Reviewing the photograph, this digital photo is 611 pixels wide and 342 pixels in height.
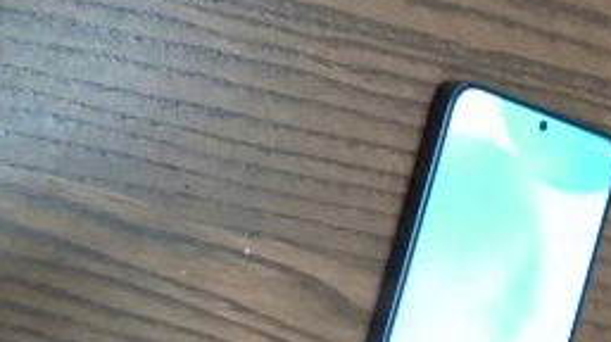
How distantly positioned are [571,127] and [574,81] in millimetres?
20

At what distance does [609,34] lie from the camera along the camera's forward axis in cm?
28.0

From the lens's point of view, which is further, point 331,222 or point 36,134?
point 331,222

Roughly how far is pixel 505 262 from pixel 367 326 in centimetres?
4.9

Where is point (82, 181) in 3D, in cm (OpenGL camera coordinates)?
(-5.7, -0.3, -18.9)

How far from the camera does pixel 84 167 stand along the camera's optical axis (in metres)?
0.19

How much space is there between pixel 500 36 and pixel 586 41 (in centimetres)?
3.8

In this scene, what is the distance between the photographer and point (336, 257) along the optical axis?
231mm

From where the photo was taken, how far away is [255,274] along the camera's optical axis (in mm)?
218

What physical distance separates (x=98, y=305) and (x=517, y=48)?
155 millimetres

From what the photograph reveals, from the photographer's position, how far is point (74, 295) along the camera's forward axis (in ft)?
0.63

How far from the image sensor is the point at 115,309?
197 millimetres

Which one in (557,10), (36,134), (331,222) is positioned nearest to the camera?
(36,134)

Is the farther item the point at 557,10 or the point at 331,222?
the point at 557,10

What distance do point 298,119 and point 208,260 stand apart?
0.05 metres

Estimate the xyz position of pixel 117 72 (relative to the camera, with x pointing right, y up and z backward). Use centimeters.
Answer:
(-4.8, 2.5, -19.1)

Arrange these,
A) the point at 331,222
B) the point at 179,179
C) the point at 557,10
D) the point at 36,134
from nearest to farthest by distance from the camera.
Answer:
the point at 36,134 < the point at 179,179 < the point at 331,222 < the point at 557,10

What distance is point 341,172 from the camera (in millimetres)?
229

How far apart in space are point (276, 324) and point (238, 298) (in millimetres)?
15

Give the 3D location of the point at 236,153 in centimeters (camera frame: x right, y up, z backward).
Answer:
(-1.9, 0.5, -21.1)

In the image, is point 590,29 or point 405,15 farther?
point 590,29

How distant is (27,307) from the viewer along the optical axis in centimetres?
18.5

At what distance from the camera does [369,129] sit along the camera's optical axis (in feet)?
0.76
